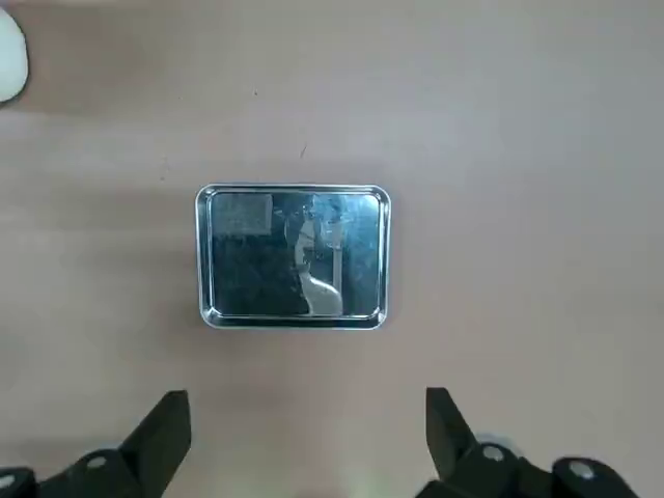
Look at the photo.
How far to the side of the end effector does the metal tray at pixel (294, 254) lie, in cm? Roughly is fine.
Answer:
Estimate: 5 cm left.
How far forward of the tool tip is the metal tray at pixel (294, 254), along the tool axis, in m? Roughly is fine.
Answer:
0.42 m along the approach axis.
